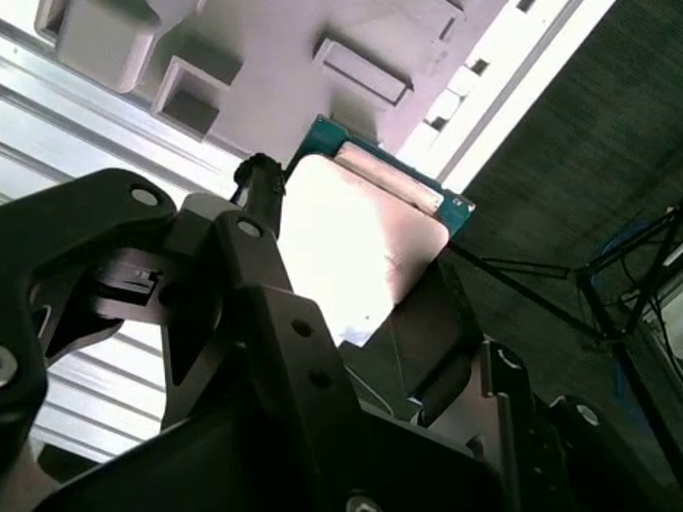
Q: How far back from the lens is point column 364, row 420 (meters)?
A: 0.077
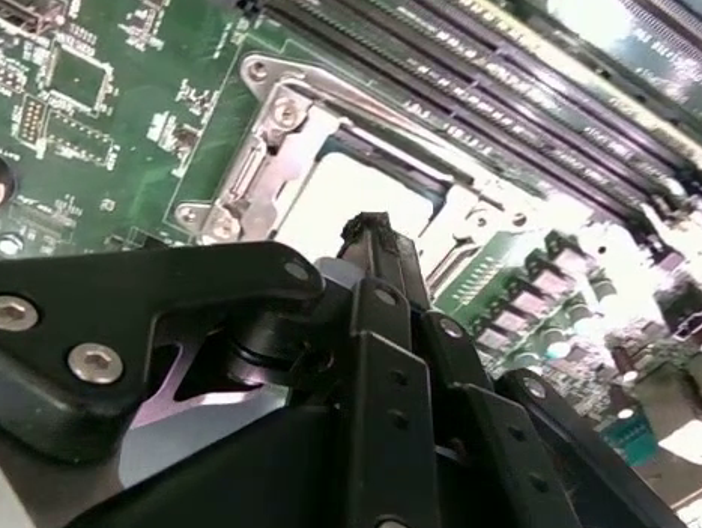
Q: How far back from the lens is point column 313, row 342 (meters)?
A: 0.113
